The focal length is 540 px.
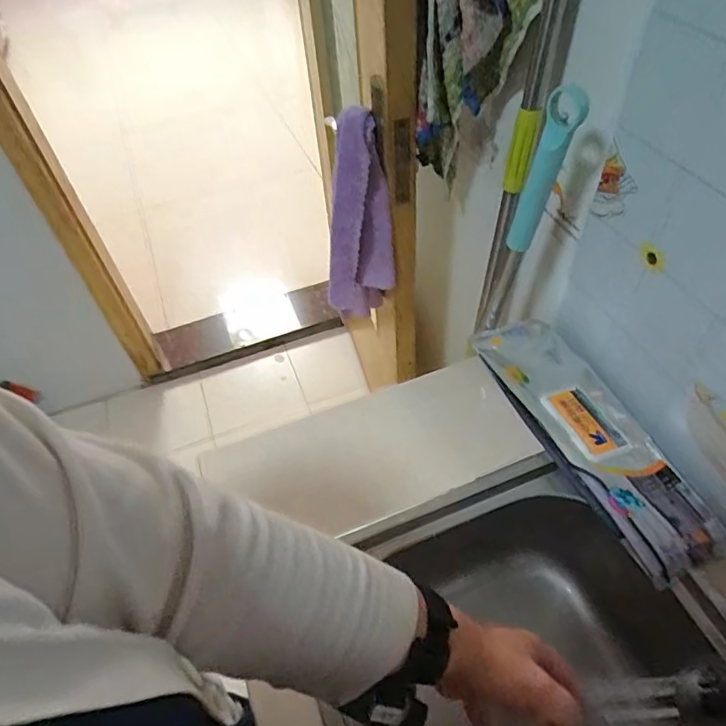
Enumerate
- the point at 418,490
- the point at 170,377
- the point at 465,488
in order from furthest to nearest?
the point at 170,377, the point at 418,490, the point at 465,488

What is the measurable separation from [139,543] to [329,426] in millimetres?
439

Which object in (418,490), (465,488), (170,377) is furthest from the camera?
(170,377)

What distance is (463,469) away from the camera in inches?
26.77

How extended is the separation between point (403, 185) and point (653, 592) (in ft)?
1.96

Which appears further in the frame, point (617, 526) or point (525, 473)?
point (525, 473)

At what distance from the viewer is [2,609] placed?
18.9 cm

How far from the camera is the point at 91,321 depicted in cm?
210.5

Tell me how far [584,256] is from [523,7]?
0.27 metres

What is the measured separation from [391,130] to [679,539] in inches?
22.26

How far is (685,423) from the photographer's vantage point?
56.3cm

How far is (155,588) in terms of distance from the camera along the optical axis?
282 millimetres

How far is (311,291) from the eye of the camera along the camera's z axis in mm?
2092

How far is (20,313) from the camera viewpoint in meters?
1.97

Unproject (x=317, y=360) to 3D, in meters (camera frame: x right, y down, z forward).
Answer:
(-0.164, -0.009, 1.924)

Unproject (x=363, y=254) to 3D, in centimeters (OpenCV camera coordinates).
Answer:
(0.0, -16.7, 82.4)

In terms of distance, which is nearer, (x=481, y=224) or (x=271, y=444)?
(x=271, y=444)

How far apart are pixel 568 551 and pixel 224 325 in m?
1.58

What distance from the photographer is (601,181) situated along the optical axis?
1.845 feet

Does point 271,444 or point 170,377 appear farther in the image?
point 170,377

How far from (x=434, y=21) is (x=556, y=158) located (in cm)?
22.1

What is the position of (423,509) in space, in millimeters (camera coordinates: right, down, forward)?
(69, 166, 603)

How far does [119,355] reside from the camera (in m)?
2.04
